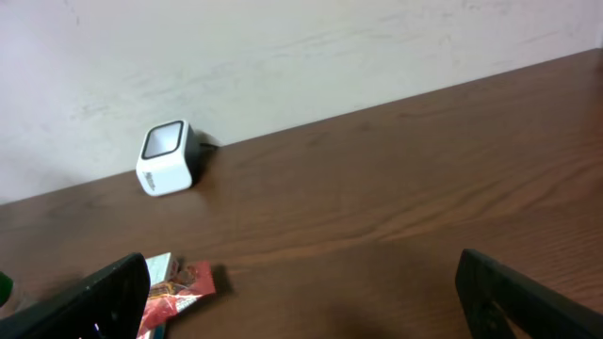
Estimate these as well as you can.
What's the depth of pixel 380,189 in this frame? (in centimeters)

37.6 cm.

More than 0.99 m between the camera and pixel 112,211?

No.

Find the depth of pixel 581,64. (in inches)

19.9 in.

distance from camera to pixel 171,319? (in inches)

11.8 in.

